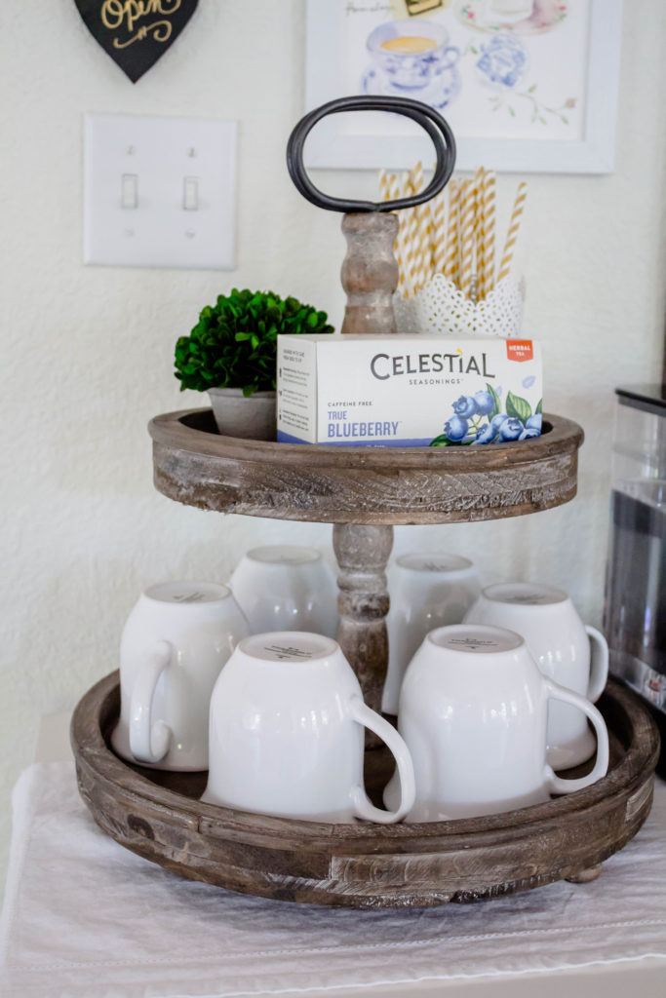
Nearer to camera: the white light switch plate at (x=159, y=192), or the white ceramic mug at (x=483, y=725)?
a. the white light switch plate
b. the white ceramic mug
b.
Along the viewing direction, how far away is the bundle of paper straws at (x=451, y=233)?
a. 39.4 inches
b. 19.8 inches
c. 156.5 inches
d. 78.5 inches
a.
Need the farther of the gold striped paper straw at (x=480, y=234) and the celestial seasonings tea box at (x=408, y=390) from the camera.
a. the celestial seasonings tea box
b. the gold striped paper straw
b.
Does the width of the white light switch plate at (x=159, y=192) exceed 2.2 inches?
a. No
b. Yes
b.
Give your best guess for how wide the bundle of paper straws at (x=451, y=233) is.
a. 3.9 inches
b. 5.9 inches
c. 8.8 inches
a.
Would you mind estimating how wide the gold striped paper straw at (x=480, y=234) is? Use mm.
7 millimeters
